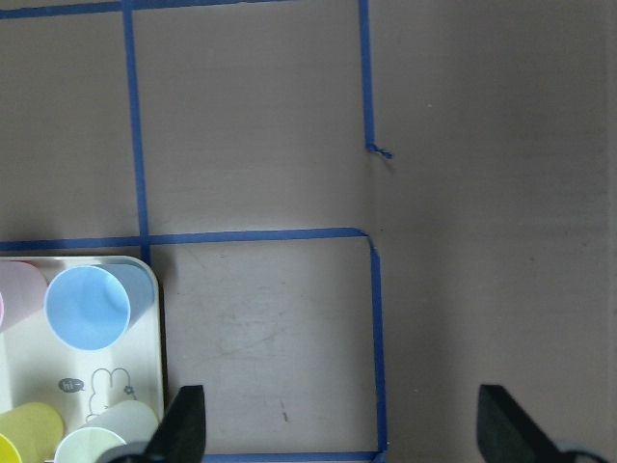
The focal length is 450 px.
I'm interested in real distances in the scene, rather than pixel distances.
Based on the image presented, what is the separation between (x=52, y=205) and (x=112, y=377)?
0.19 meters

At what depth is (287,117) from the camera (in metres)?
0.46

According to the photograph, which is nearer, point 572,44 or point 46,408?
point 572,44

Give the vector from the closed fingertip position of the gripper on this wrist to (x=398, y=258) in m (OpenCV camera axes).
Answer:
(0.078, -0.032, 0.301)

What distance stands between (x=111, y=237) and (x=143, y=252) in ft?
0.12

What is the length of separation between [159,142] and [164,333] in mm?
201

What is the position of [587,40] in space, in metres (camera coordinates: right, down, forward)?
(0.274, -0.190, 0.440)

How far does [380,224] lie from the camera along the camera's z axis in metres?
0.46

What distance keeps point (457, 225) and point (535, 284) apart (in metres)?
0.10

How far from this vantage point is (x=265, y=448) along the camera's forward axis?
1.570 ft

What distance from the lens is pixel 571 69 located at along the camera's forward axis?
0.44 meters

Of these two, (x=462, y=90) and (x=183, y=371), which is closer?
(x=462, y=90)

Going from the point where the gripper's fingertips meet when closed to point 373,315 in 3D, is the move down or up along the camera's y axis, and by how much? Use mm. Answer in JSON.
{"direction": "down", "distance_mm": 28}

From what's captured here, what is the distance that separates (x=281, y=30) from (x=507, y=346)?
398mm

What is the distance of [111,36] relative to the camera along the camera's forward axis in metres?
0.46

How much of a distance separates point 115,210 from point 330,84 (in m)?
0.26

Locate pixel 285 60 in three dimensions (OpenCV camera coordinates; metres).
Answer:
(-0.025, -0.175, 0.451)

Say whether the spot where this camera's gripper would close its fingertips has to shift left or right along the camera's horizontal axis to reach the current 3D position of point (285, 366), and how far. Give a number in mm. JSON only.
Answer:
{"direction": "left", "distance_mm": 39}

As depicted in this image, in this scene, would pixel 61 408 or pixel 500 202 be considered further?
pixel 61 408

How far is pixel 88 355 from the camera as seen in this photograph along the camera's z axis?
18.88 inches

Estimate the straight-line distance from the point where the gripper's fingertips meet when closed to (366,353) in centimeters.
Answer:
31.9

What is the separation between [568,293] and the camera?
45.7 centimetres

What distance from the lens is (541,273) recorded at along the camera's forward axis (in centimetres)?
45.7

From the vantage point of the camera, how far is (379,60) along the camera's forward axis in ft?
1.47

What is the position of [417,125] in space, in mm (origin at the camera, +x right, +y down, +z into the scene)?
(108, -108, 451)
